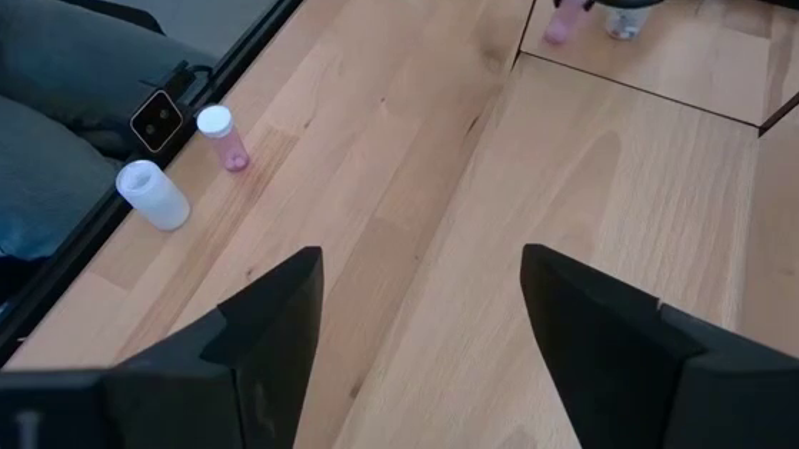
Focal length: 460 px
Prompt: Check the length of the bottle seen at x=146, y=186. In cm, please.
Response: 6.4

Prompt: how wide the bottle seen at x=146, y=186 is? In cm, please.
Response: 3.2

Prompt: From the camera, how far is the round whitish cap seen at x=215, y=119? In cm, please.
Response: 35.8

